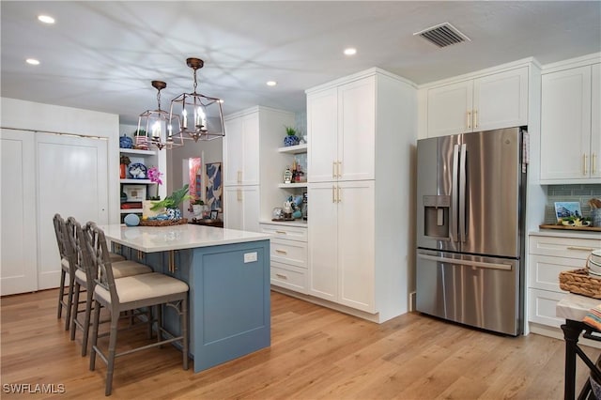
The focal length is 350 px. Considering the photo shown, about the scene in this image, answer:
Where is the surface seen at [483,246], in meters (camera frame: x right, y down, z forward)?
(1.57, 0.40, 3.02)

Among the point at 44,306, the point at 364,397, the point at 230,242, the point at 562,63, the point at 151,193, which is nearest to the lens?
the point at 364,397

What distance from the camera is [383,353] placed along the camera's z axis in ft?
8.71

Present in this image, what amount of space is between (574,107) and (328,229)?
7.87 ft

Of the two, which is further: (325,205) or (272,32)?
(325,205)

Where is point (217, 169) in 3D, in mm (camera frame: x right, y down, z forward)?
(-1470, -540, 6207)

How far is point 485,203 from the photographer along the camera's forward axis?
2994 millimetres

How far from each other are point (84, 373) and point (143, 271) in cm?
81

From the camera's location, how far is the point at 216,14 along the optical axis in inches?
88.3

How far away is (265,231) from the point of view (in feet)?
14.7

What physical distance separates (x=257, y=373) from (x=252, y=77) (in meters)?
2.59

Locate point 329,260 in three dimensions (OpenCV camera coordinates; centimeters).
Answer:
(30, 63, 365)

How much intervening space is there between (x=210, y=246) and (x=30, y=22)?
1.91 meters

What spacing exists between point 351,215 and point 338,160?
583 millimetres

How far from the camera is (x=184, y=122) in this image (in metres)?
2.78

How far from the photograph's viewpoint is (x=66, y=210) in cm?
460

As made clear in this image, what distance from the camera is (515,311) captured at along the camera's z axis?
9.41ft

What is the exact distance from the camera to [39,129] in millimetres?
4359

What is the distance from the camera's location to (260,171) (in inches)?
178

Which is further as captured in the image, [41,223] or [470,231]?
[41,223]

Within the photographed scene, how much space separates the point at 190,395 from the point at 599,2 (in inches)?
134

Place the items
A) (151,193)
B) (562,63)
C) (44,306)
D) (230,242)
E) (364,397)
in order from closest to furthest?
(364,397) → (230,242) → (562,63) → (44,306) → (151,193)

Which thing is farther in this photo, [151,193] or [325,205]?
[151,193]
